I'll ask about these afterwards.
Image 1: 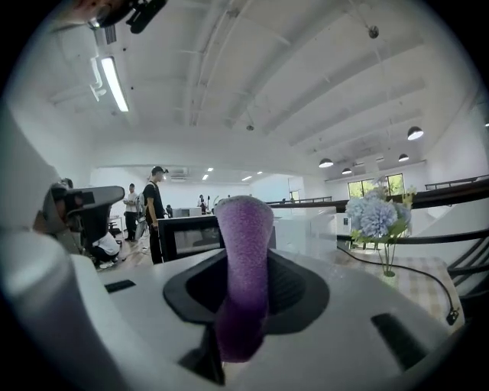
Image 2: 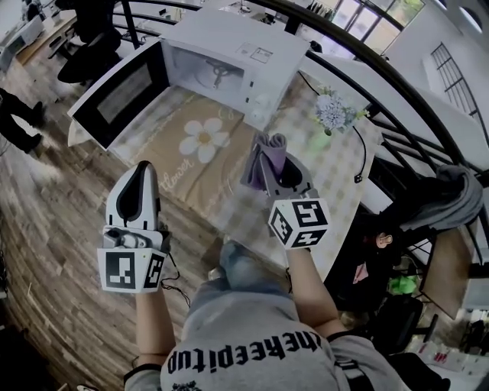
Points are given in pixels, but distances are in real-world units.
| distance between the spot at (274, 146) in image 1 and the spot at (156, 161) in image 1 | 4.12 m. |
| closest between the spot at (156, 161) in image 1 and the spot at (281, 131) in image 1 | The spot at (156, 161) in image 1. |
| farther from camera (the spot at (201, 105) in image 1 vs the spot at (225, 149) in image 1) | The spot at (225, 149) in image 1. |
